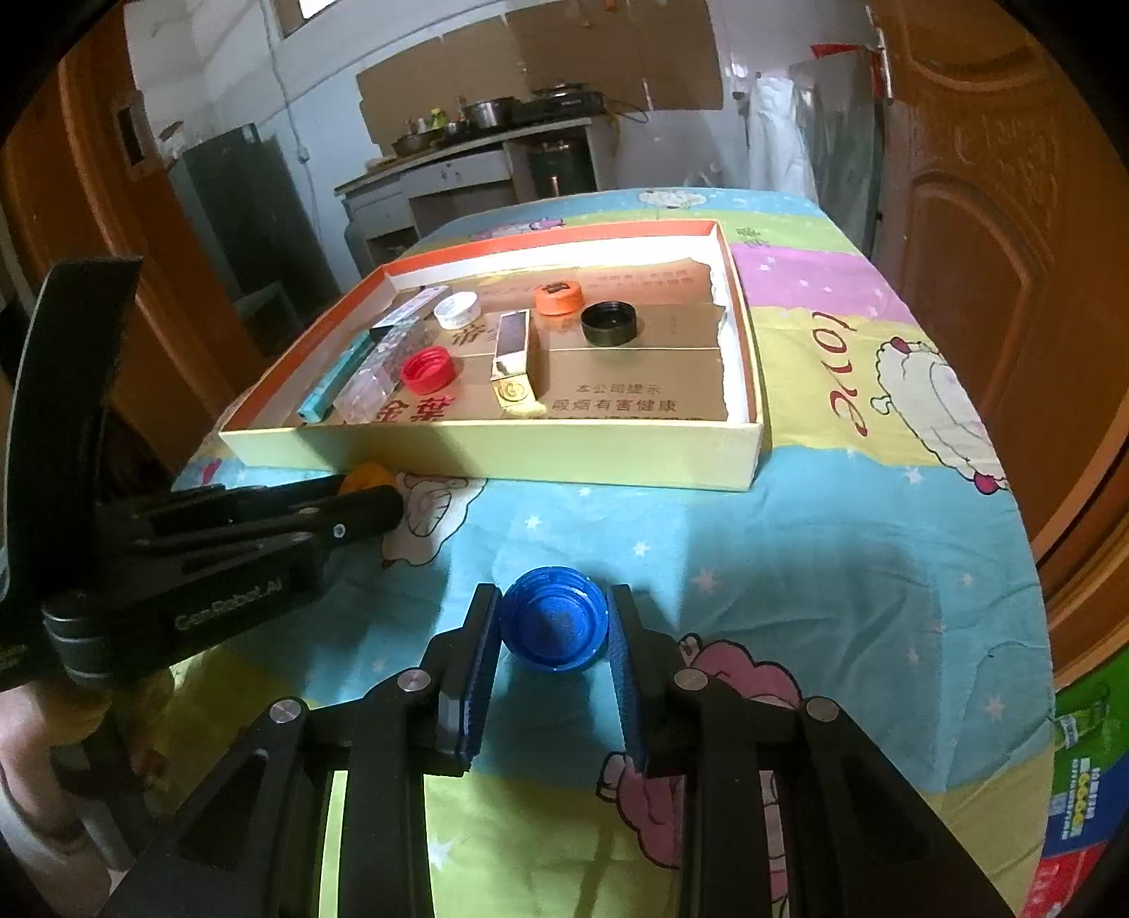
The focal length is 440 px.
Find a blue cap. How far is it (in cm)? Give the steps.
Pixel: (554, 613)
Edges: (553, 566), (553, 671)
Span in the image = 671 − 566 = 105 px
Real span ≈ 3.0 cm
Distance from the camera = focal length × real span ÷ span in the image = 440 × 3.0 ÷ 105 = 12.6 cm
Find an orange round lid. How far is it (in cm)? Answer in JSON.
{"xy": [558, 298], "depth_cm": 24.1}
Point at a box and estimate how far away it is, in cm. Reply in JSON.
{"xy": [636, 448], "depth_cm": 14.4}
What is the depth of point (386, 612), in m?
0.148
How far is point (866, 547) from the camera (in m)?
0.123
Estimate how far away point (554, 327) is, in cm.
24.3
